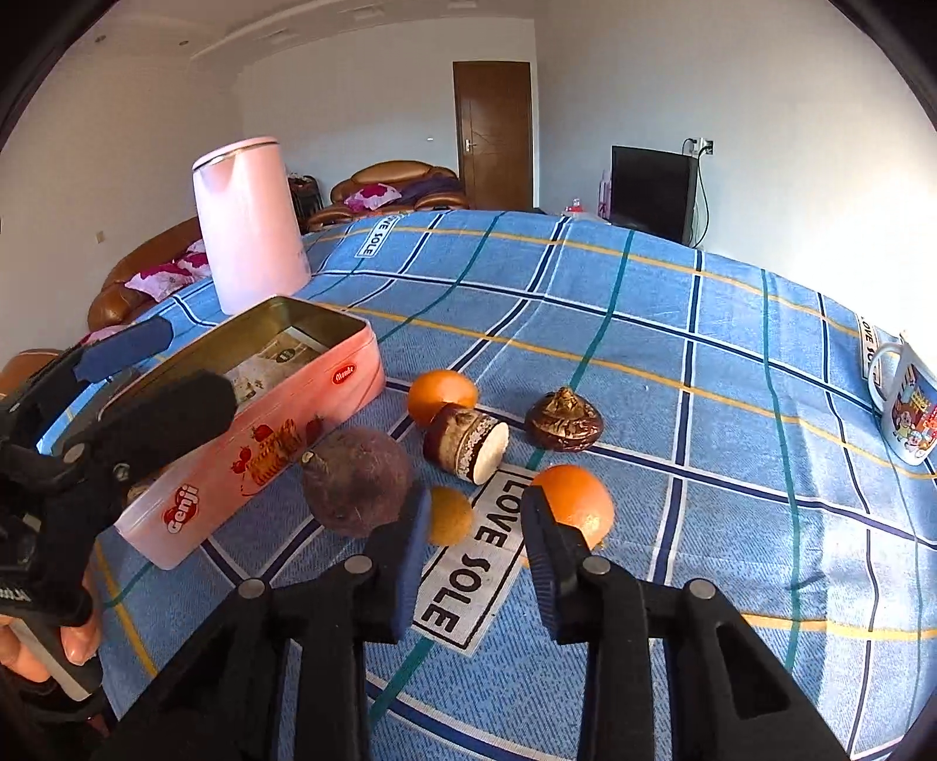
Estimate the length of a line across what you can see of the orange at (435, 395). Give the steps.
Actual span ≈ 3.8 cm
Endpoints: (407, 407), (471, 381)
Span in pixels = √((471 − 407)² + (407 − 381)²) = 69 px
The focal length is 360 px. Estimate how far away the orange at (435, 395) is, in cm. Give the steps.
Depth = focal length × actual span ÷ span in pixels = 360 × 3.8 ÷ 69 = 19.8 cm
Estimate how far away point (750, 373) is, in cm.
23.2
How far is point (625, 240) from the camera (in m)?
0.326
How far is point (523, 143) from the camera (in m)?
3.451
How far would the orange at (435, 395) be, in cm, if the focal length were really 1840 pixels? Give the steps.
Depth = focal length × actual span ÷ span in pixels = 1840 × 3.8 ÷ 69 = 101.3 cm
